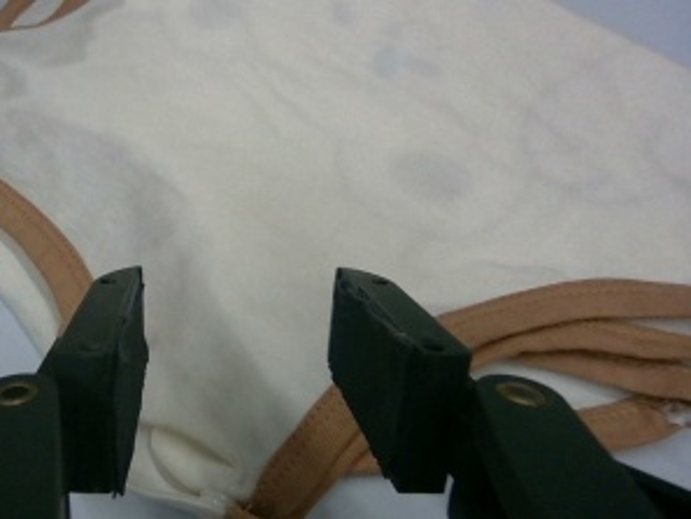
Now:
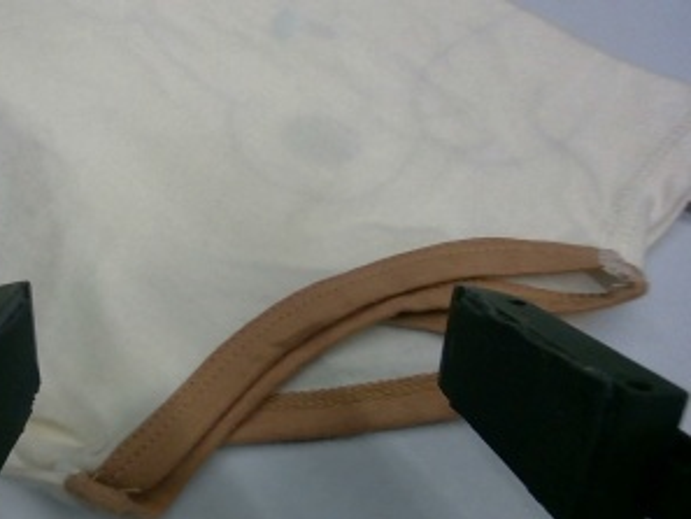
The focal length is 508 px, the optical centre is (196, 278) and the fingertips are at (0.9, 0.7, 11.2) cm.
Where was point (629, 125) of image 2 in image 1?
out of view
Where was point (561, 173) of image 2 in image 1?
[685, 212]
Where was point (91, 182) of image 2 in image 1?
[211, 214]
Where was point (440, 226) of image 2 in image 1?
[558, 266]
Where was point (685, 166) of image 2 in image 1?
out of view
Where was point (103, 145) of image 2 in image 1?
[219, 179]
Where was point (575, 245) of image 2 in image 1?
out of view
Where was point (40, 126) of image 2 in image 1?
[159, 161]
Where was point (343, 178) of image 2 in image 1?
[454, 215]
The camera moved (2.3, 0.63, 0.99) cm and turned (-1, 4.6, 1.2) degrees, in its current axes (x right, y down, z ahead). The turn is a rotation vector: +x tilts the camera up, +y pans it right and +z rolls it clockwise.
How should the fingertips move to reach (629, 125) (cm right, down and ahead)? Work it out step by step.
Match in image 1: out of view, so can't triangulate
Estimated depth: about 15.7 cm
Right of the camera = (x - centre x) * depth / focal length = (629 - 196) * 15.7 / 508 = 13.4 cm
Down from the camera = (y - centre y) * depth / focal length = (125 - 278) * 15.7 / 508 = -4.7 cm
Offset = (right, down, depth) - fingertips = (13.4, -4.7, 15.7) - (0.9, 0.7, 11.2) = (12.5, -5.4, 4.5) cm
Between the fingers? no
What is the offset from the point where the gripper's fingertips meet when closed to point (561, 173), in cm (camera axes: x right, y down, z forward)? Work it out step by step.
Match in image 1: (685, 212)
Lens distortion: small
With the camera's turn undone = (685, 212) rotated by (1, -4.6, -1.2) degrees = (612, 199)
Shift in x = 612 - 561 = 51 px
Pixels from centre = 612 - 196 = 416 px
Depth = (focal length * move right - pixels from centre * move ahead) / shift = (508 * 2.3 - 416 * 0.99) / 51 = (1168.4 - 411.84) / 51 = 756.56 / 51 = 14.8 cm
Right of the camera = (x - centre x) * depth / focal length = (561 - 196) * 14.8 / 508 = 10.6 cm
Down from the camera = (y - centre y) * depth / focal length = (173 - 278) * 14.8 / 508 = -3.1 cm
Offset = (right, down, depth) - fingertips = (10.6, -3.1, 14.8) - (0.9, 0.7, 11.2) = (9.7, -3.8, 3.6) cm
Between the fingers? no
